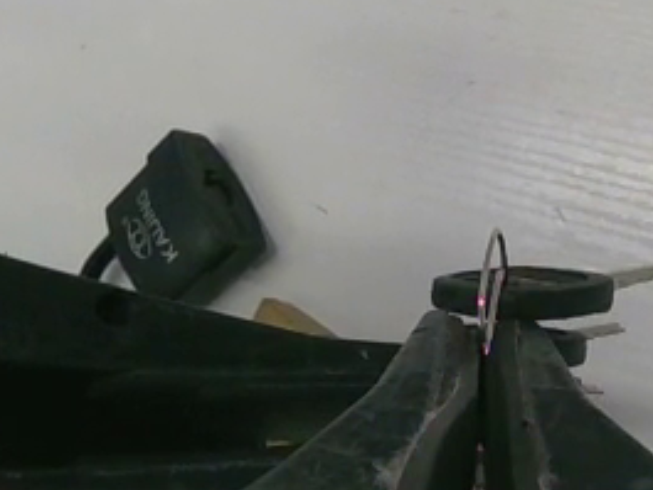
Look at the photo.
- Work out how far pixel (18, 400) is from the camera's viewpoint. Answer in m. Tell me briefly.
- The scene depth at pixel (18, 400) is 0.196m.
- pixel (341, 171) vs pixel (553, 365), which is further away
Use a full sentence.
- Depth comparison of pixel (341, 171) and pixel (553, 365): the farther is pixel (341, 171).
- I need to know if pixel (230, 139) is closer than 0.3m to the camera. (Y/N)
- N.
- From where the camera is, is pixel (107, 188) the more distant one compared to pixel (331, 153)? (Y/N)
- Y.
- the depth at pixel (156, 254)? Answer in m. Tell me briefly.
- Pixel (156, 254) sits 0.373m from the camera.
